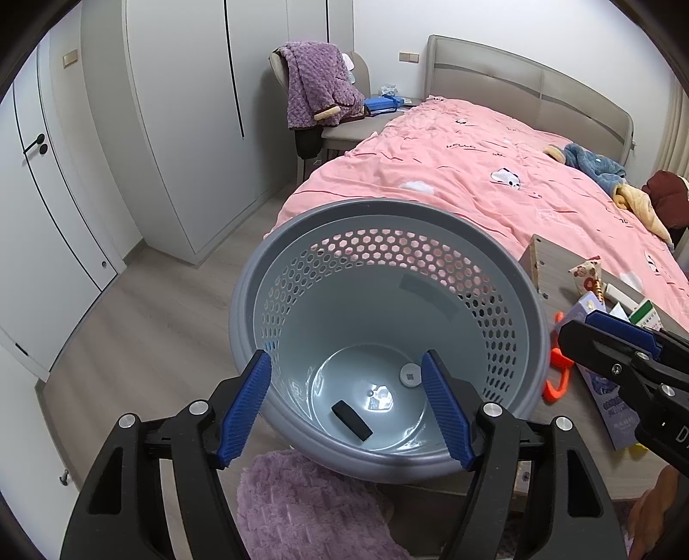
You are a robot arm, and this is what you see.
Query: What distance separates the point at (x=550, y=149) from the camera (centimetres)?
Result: 80.0
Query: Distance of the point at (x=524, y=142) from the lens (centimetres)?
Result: 91.0
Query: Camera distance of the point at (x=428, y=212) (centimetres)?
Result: 27.3
